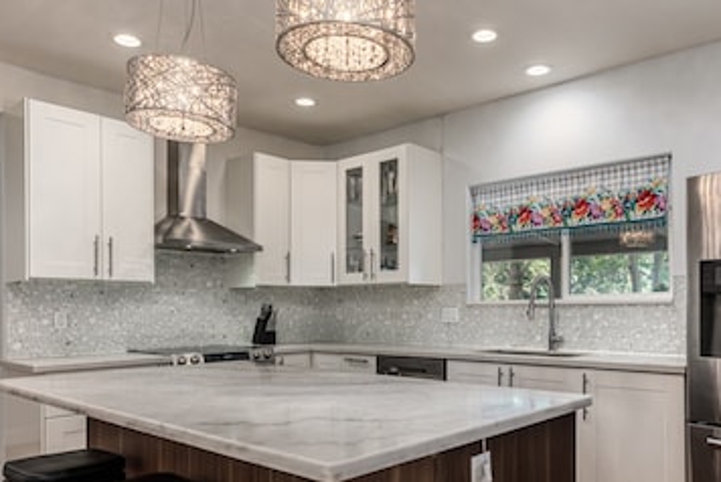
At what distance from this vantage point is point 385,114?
188 inches

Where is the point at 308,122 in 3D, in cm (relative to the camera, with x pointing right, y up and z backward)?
(-38, 93, -507)

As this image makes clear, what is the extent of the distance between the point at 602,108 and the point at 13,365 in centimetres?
379

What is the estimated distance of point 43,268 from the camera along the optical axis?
3731mm

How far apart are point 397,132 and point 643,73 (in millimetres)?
2040

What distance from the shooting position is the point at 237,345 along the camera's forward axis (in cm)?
479

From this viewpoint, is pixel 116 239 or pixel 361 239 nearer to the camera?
pixel 116 239

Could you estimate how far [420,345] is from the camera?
4.67 m

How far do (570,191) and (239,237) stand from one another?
230 cm

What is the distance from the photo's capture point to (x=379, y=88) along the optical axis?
13.9ft

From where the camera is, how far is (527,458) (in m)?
1.60

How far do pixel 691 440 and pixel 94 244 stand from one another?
3500 millimetres

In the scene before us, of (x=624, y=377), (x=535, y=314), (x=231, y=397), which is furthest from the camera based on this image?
(x=535, y=314)

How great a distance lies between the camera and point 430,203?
454 centimetres

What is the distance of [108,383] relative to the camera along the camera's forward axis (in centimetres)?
225

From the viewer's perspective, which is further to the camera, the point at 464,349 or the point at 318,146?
the point at 318,146

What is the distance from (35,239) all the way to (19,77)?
1096 mm

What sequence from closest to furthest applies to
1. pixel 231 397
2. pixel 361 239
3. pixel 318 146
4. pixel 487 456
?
1. pixel 487 456
2. pixel 231 397
3. pixel 361 239
4. pixel 318 146

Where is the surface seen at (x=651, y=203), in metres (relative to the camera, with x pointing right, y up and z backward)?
(1.73, 0.22, -3.47)

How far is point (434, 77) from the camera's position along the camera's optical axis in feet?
13.0

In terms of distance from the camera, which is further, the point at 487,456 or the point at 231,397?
the point at 231,397

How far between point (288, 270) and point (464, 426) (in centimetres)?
364

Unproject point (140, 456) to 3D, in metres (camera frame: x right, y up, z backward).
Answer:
(-0.77, -0.77, -2.19)
